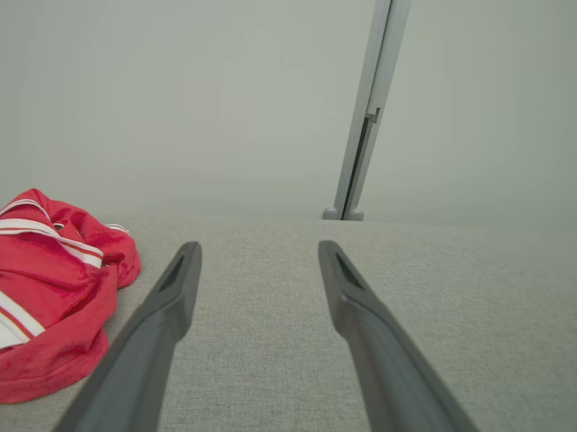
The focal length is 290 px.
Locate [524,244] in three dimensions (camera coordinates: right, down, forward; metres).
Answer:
(0.377, 0.046, 0.486)

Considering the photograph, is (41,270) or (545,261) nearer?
(41,270)

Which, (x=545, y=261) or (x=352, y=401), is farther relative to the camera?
(x=545, y=261)

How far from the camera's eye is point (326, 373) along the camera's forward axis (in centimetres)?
23.2

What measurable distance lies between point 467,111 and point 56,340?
34.70 inches

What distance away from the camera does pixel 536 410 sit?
22.4 cm

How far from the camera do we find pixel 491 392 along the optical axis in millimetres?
233

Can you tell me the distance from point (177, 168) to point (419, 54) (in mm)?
618

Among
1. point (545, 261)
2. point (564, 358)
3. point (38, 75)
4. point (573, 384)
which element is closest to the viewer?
point (573, 384)

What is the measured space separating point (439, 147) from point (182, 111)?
64.0 cm

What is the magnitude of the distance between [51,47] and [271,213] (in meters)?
0.622

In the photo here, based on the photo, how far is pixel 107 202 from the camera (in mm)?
758

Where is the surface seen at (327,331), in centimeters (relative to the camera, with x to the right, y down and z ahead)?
(3.6, 10.6, 26.9)

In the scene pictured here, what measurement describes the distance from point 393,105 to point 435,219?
0.361m

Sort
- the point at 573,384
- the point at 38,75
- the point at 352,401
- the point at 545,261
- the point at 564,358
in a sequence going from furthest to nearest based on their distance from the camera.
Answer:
the point at 38,75
the point at 545,261
the point at 564,358
the point at 573,384
the point at 352,401

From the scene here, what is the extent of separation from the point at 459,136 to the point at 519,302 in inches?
21.80

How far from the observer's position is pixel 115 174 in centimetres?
72.7

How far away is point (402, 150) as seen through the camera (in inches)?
30.58

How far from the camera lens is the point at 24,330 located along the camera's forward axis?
203 millimetres

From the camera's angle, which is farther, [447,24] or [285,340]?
[447,24]

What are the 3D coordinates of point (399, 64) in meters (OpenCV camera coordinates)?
(0.247, -0.337, 0.681)

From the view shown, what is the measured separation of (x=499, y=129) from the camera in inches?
30.28

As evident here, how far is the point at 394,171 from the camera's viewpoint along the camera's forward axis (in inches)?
31.59
